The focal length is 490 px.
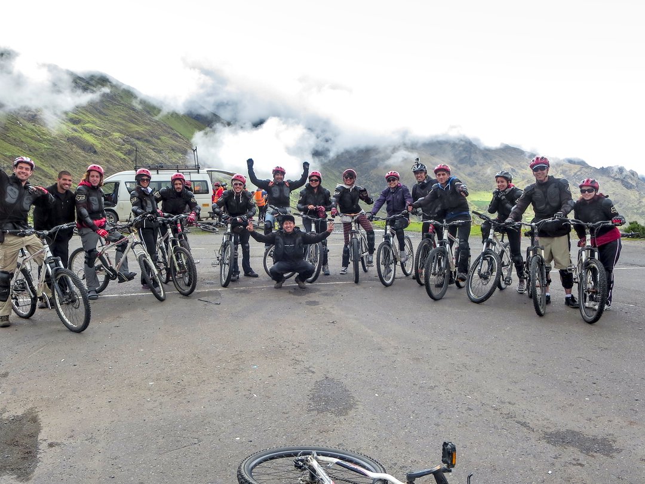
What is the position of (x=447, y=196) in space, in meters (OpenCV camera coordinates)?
(2.30, -0.84, 8.95)

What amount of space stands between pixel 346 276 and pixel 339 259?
2.76m

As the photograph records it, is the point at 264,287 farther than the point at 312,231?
No

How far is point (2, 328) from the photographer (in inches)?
259

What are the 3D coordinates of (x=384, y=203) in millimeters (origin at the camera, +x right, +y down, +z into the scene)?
(1355, -836, 10562)

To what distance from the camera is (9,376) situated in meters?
4.94

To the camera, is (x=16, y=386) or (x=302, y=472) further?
(x=16, y=386)

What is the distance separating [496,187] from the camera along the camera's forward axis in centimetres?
891

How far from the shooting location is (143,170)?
8.83 meters

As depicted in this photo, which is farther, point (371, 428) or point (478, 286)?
point (478, 286)

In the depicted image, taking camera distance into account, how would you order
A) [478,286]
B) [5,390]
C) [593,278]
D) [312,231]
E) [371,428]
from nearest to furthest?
[371,428]
[5,390]
[593,278]
[478,286]
[312,231]

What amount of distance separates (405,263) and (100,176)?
6.03 metres

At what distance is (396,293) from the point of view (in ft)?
28.7

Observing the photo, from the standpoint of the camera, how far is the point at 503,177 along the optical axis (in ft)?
28.2

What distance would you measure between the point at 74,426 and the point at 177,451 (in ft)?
3.43

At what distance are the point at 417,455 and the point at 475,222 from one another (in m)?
31.0

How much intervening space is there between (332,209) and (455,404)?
602 cm

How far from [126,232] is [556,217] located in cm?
693

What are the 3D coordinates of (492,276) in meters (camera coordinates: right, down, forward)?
(2.70, 0.56, 7.74)

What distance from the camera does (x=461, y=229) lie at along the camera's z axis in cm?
877

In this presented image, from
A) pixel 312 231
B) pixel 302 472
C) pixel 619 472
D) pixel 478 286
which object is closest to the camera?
pixel 302 472

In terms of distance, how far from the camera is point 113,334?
6.30 metres

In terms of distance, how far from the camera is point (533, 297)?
6.98 m
